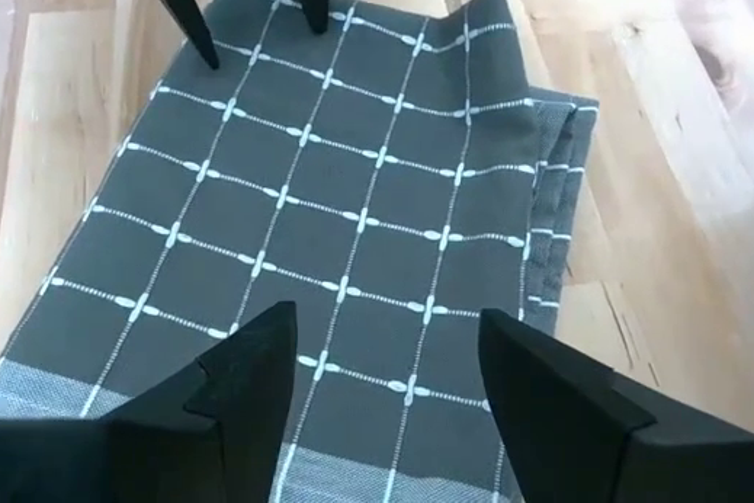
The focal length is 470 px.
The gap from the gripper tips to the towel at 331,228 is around 9.4 cm.
